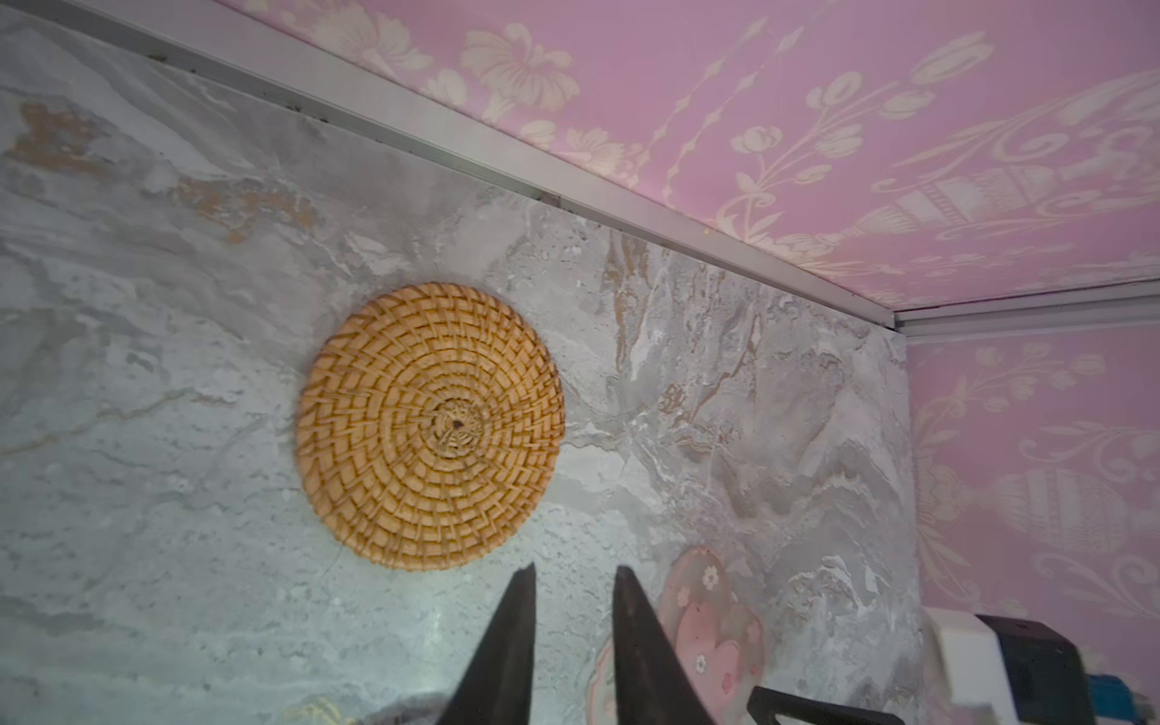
Input: I'm about to grab the rattan coaster @ (432,399). How wide is it, in centimetres?
Output: 10.5 cm
Input: Tell me how far into the scene the rattan coaster @ (432,399) sits, measured from the camera. Give it in centimetres.
Output: 16.6 cm
